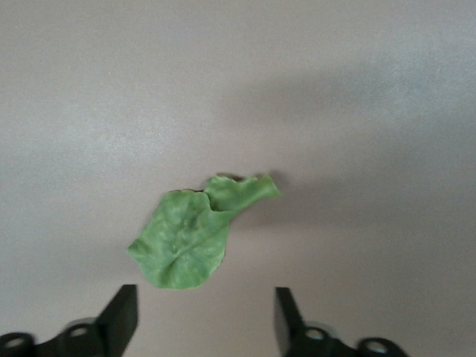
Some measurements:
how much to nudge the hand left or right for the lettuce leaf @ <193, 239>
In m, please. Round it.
0.02 m to the left
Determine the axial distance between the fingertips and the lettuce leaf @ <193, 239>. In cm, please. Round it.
11 cm
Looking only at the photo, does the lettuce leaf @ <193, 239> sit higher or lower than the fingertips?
higher
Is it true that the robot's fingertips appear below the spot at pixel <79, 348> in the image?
no
